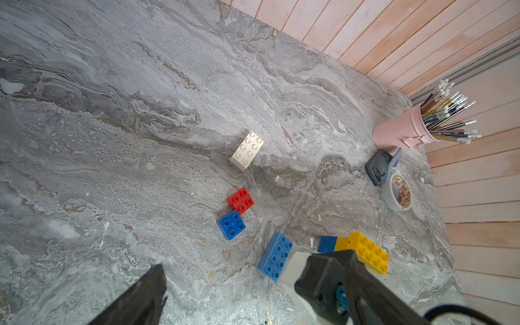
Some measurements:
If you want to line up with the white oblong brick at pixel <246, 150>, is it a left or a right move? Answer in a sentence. The white oblong brick at pixel <246, 150> is positioned to the gripper's left.
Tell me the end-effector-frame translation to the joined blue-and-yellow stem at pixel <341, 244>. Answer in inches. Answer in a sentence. The TCP reaches the joined blue-and-yellow stem at pixel <341, 244> after a tool-frame translation of 5.6 inches to the right, 6.1 inches down and 6.0 inches forward.
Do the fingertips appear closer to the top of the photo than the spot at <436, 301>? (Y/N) Y.
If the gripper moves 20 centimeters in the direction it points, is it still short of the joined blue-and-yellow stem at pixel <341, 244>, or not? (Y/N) N
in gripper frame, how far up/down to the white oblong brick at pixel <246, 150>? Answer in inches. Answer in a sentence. In the tool frame, the vertical correction needed to align with the white oblong brick at pixel <246, 150> is 1.3 inches down.
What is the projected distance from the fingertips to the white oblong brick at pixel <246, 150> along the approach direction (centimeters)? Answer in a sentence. Counting only the direction the gripper points, the white oblong brick at pixel <246, 150> is ahead of the jaw tips by 23.0 centimeters.
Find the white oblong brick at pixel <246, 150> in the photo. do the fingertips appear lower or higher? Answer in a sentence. In the photo, the fingertips appear lower than the white oblong brick at pixel <246, 150>.
